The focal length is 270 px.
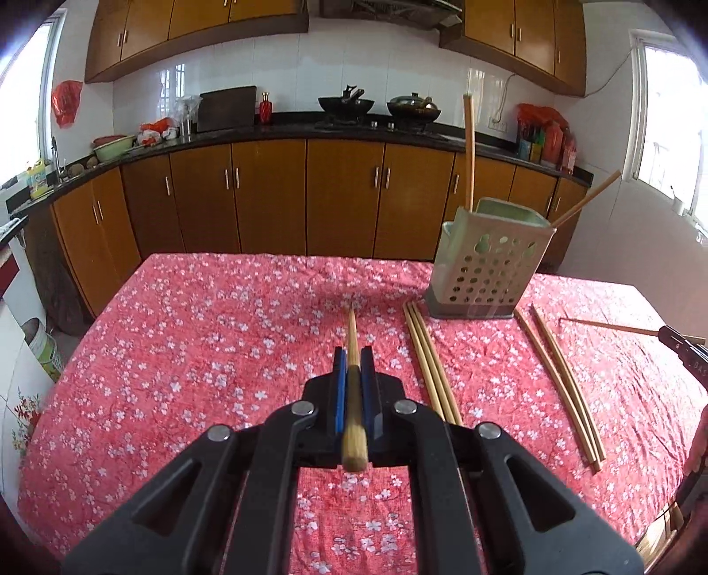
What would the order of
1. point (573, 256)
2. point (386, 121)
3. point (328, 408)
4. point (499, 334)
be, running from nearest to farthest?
point (328, 408)
point (499, 334)
point (386, 121)
point (573, 256)

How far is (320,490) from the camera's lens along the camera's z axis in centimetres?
15.6

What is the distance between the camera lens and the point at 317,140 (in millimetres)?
1115

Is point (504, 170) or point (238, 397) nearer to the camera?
point (238, 397)

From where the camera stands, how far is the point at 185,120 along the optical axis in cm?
127.4

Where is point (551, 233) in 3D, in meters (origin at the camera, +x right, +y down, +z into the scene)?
(0.225, -0.062, 0.244)

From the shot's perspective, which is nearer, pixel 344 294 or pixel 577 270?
pixel 344 294

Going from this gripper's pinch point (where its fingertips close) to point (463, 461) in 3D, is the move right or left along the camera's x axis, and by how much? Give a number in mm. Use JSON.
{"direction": "right", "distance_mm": 30}

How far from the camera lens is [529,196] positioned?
52.03 inches

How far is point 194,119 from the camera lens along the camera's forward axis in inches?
51.85

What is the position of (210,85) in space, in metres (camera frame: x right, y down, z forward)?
(-0.947, -1.356, 1.242)

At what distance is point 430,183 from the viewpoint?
4.205 feet

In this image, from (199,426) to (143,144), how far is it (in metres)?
1.947

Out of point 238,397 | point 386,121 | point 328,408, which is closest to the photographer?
point 328,408

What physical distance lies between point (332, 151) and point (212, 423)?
48.28 inches

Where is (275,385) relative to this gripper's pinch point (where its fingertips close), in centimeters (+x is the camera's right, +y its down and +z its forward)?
(-7.0, 5.2, 9.8)

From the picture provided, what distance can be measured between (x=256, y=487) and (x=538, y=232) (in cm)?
31.7

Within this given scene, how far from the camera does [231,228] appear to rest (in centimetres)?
133.4

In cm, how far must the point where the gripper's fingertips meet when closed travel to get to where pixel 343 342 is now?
14.9

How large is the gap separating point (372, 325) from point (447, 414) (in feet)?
0.427

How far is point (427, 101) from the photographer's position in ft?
3.846

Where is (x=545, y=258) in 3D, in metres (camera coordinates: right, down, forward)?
(1.397, -0.219, 1.605)

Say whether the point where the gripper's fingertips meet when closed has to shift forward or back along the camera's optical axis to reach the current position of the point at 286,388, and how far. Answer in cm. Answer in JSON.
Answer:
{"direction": "forward", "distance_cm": 9.7}

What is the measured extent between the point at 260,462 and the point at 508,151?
2041 mm

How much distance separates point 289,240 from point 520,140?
69.74 inches

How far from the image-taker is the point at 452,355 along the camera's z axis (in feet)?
0.892

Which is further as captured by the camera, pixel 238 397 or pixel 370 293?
pixel 370 293
